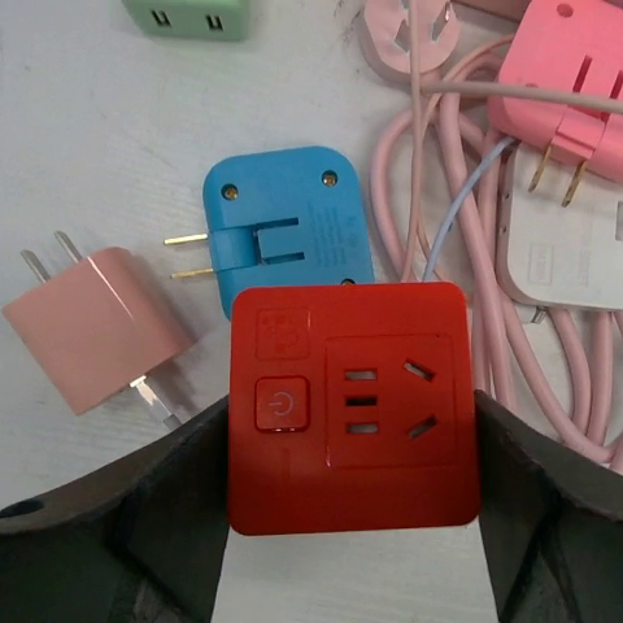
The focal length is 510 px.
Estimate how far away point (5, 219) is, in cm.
18.1
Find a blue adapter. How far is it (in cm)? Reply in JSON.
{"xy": [288, 227], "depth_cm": 18.1}
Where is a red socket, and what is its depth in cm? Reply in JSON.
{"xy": [349, 377], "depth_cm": 11.7}
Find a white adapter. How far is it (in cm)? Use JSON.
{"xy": [586, 248], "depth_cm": 18.1}
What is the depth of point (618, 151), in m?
0.166
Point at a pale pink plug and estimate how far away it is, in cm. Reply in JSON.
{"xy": [94, 331], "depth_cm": 16.2}
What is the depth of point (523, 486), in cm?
9.0
